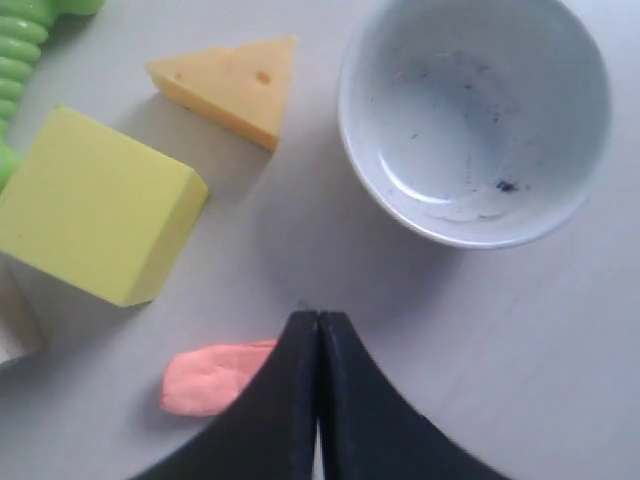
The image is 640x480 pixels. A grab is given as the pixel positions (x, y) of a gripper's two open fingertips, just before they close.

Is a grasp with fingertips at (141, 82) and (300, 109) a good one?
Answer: Yes

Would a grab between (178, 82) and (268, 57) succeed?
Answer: No

